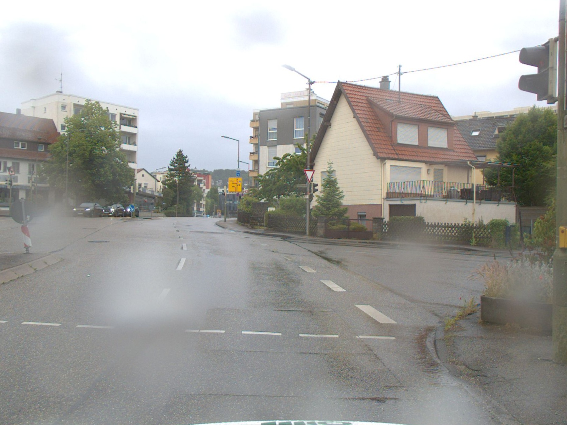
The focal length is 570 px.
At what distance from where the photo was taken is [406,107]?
36496 mm

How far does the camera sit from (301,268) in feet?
47.6

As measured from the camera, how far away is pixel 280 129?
6383 centimetres

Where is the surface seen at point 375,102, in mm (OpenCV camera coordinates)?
(5733, -6558, 35666)

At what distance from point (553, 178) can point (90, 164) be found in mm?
55235

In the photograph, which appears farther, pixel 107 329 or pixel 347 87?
pixel 347 87

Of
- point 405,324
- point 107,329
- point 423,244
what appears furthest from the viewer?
point 423,244

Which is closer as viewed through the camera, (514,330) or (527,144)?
(514,330)

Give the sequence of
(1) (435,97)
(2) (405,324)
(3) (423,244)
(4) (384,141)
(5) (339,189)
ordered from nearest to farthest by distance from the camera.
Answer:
(2) (405,324)
(3) (423,244)
(4) (384,141)
(5) (339,189)
(1) (435,97)

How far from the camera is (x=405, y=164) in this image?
110 ft

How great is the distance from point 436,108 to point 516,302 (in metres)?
33.3

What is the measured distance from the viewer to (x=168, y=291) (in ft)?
33.6

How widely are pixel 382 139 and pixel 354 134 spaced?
227 centimetres

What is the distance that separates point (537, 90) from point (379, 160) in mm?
27457

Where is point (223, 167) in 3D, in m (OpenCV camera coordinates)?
(-6.49, -4.68, 62.20)

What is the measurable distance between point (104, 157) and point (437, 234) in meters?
54.4

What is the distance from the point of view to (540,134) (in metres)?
40.0

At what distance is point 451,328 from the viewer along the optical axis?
7099 mm

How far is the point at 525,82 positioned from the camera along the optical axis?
599 centimetres

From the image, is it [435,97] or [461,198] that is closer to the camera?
[461,198]

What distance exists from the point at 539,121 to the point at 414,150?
11.7 metres

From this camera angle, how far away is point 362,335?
23.6 ft

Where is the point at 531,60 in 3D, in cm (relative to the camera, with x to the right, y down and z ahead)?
(244, -143, 567)
